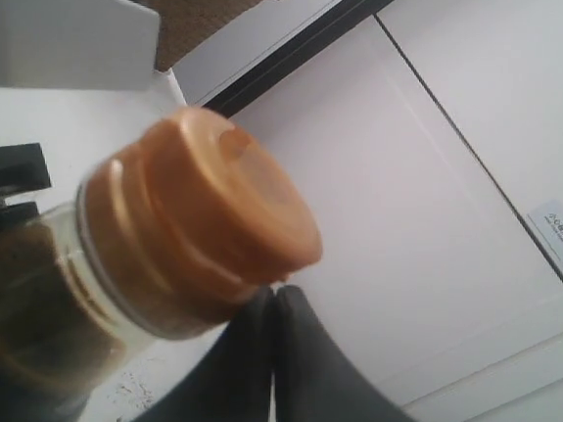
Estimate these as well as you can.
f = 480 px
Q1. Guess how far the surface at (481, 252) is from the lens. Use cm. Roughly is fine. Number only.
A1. 100

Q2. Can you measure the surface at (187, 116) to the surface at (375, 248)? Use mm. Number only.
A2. 1031

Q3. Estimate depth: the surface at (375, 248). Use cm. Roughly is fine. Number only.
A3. 109

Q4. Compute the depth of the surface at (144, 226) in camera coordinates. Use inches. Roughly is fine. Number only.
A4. 3

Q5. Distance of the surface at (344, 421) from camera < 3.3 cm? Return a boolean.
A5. False

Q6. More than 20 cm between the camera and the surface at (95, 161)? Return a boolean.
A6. True

